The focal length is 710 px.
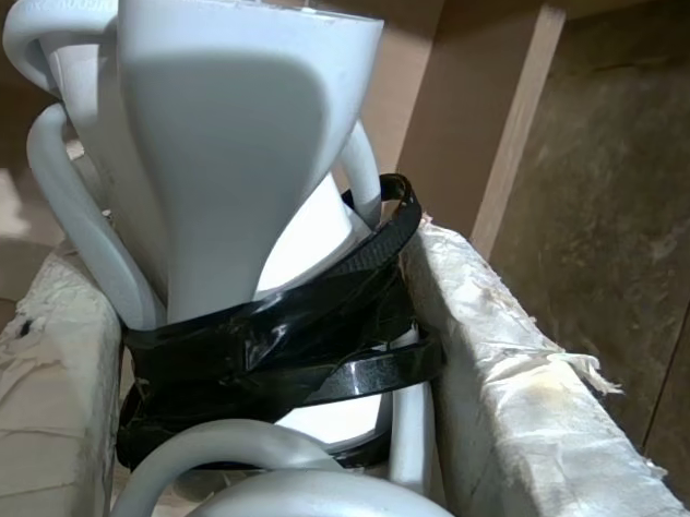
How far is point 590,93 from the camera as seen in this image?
596 millimetres

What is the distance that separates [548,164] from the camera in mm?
619

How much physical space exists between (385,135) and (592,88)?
16.6 cm

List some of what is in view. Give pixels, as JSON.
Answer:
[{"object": "coiled white cord", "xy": [294, 499]}]

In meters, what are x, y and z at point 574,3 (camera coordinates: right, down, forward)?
(0.164, -0.188, 0.567)

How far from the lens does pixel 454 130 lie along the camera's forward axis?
0.520 meters

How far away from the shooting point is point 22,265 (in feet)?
1.498

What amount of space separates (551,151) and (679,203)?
0.133 metres

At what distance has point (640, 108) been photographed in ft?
1.799

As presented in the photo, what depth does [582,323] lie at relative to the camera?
55.0cm

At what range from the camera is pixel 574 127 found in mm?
601

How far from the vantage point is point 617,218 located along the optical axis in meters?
0.545

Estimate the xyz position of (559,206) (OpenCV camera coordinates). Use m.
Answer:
(0.162, -0.040, 0.596)
